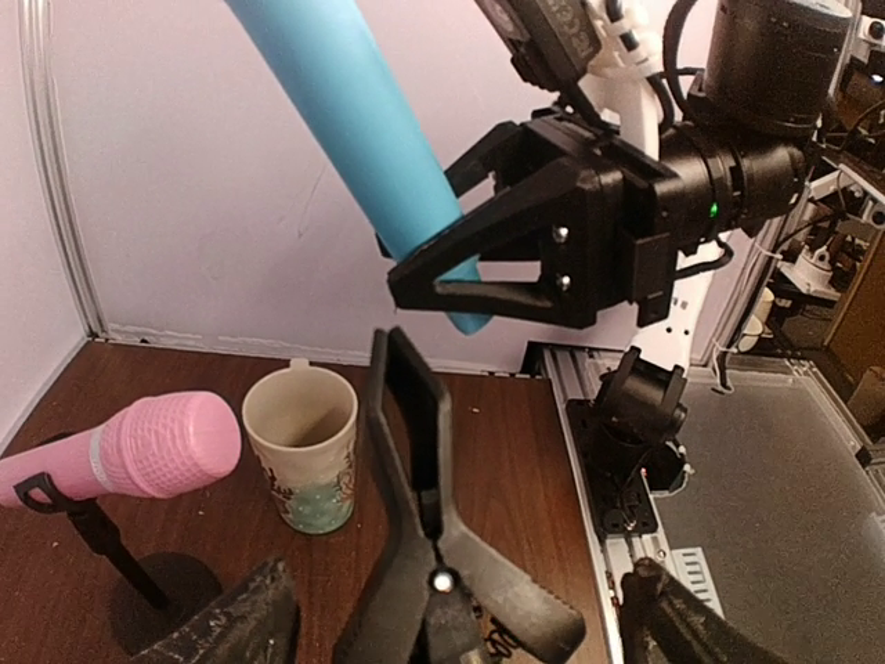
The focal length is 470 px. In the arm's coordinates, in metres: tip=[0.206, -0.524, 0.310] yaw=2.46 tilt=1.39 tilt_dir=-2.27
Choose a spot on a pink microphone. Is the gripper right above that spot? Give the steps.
Pink microphone: at (168, 446)
Where the gripper would land: (459, 587)
Offset right in the picture: about -0.110 m
Offset up in the picture: about 0.058 m
Picture right, in the arm's axes = (cos(yaw), sin(yaw)) = (cos(2.46), sin(2.46)) = (-0.777, 0.630)
Picture up, in the arm's axes = (-sin(yaw), cos(yaw)) = (-0.630, -0.777)
Move = offset right * picture right + offset up * picture up = -0.110 * (-0.777, 0.630) + 0.058 * (-0.630, -0.777) = (0.049, -0.114) m
Target = tip + move = (0.206, -0.524) + (0.049, -0.114) = (0.255, -0.638) m
Length of the move = sqrt(0.049^2 + (-0.114)^2) = 0.124 m
Lined up (within 0.02 m)? 0.124 >= 0.02, so no
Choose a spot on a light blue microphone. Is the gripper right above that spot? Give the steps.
Light blue microphone: at (318, 44)
Where the gripper would land: (459, 587)
Offset right in the picture: about -0.049 m
Offset up in the picture: about 0.092 m
Picture right, in the arm's axes = (cos(yaw), sin(yaw)) = (cos(2.46), sin(2.46)) = (-0.777, 0.630)
Picture up, in the arm's axes = (-sin(yaw), cos(yaw)) = (-0.630, -0.777)
Move = offset right * picture right + offset up * picture up = -0.049 * (-0.777, 0.630) + 0.092 * (-0.630, -0.777) = (-0.020, -0.102) m
Target = tip + move = (0.206, -0.524) + (-0.020, -0.102) = (0.186, -0.626) m
Length of the move = sqrt((-0.020)^2 + (-0.102)^2) = 0.104 m
Lined up (within 0.02 m)? 0.104 >= 0.02, so no
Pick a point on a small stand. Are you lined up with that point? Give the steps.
Small stand: at (145, 614)
Where the gripper would land: (459, 587)
Offset right in the picture: about -0.236 m
Offset up in the picture: about 0.058 m (as if seen from straight overhead; perspective puts the point's pixel below the landing spot)
Picture right, in the arm's axes = (cos(yaw), sin(yaw)) = (cos(2.46), sin(2.46)) = (-0.777, 0.630)
Picture up, in the arm's axes = (-sin(yaw), cos(yaw)) = (-0.630, -0.777)
Move = offset right * picture right + offset up * picture up = -0.236 * (-0.777, 0.630) + 0.058 * (-0.630, -0.777) = (0.147, -0.194) m
Target = tip + move = (0.206, -0.524) + (0.147, -0.194) = (0.353, -0.718) m
Length of the move = sqrt(0.147^2 + (-0.194)^2) = 0.243 m
Lined up (within 0.02 m)? 0.243 >= 0.02, so no
